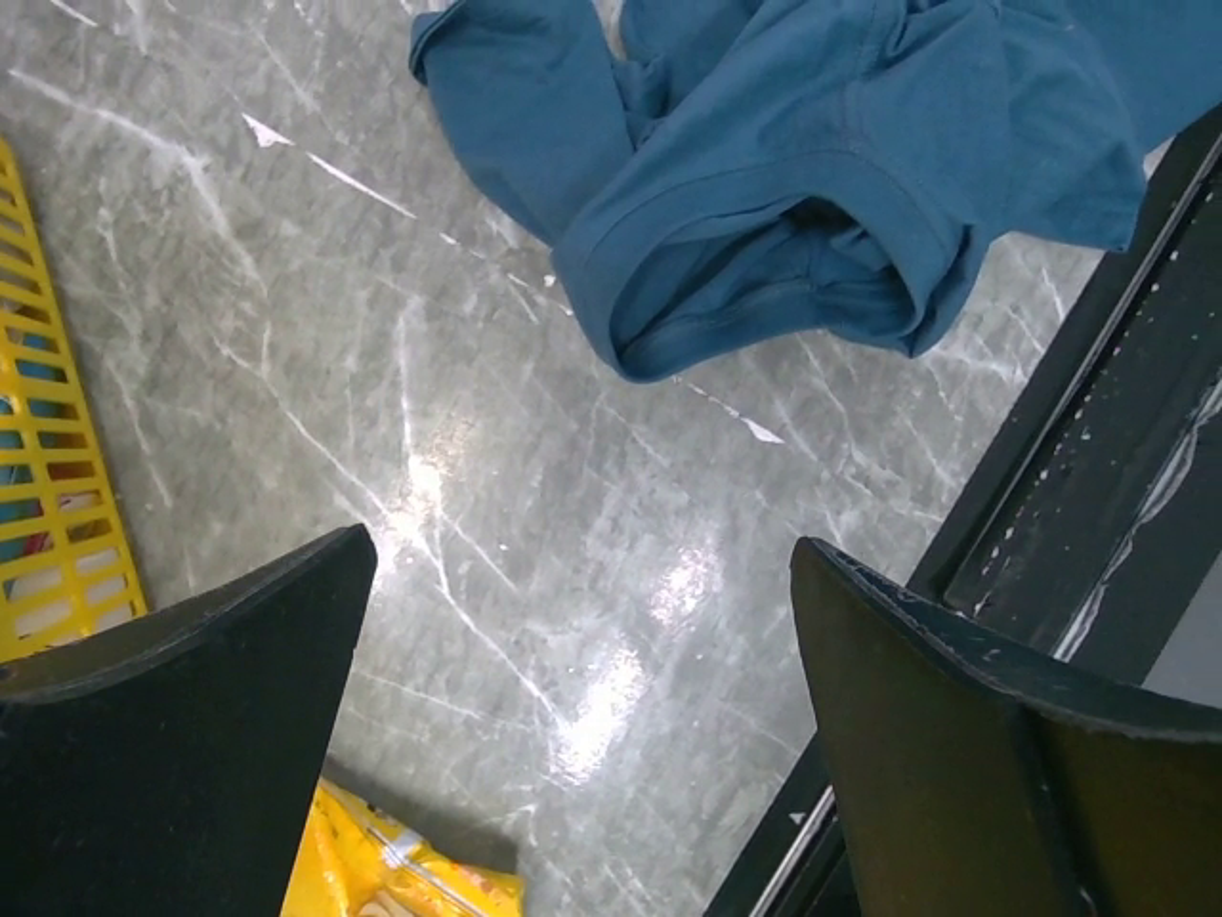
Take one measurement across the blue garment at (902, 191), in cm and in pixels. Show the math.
True size ≈ 34.0 cm
Opposite edges: (484, 191), (1142, 191)
Apparent size = 1142 - 484 = 658 px
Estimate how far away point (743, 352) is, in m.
0.402
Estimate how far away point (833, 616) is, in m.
0.121
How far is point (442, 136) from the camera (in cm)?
38.4
